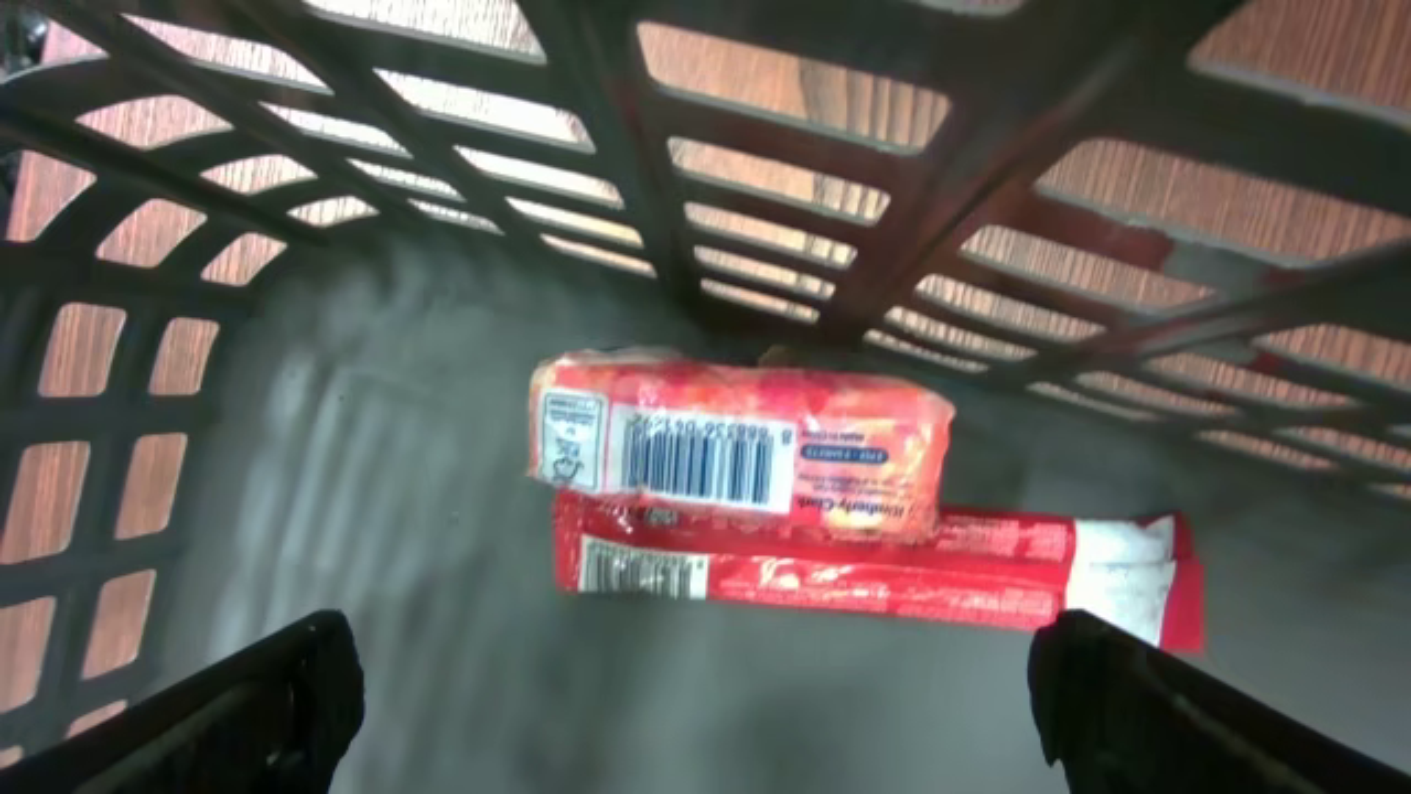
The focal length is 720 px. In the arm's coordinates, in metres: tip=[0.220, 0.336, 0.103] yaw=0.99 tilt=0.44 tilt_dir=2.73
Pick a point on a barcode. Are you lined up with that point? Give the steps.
Barcode: pixel (620, 570)
Spot straight below the gripper: (727, 534)
Gap right in the image ≈ -0.027 m
Gap up in the image ≈ -0.010 m
Image right, in the arm's axes = (cos(yaw), sin(yaw)) = (cos(0.99), sin(0.99)) = (0.549, 0.836)
Image up, in the arm's axes = (-sin(yaw), cos(yaw)) = (-0.836, 0.549)
Move = gap right × image right + gap up × image up = -0.027 × (0.549, 0.836) + (-0.010) × (-0.836, 0.549) = (-0.006, -0.028) m
Target = tip + move = (0.220, 0.336) + (-0.006, -0.028) = (0.214, 0.308) m
Length of the move = √((-0.006)² + (-0.028)²) = 0.029 m
Lined up (within 0.02 m)? 0.029 ≥ 0.02, so no
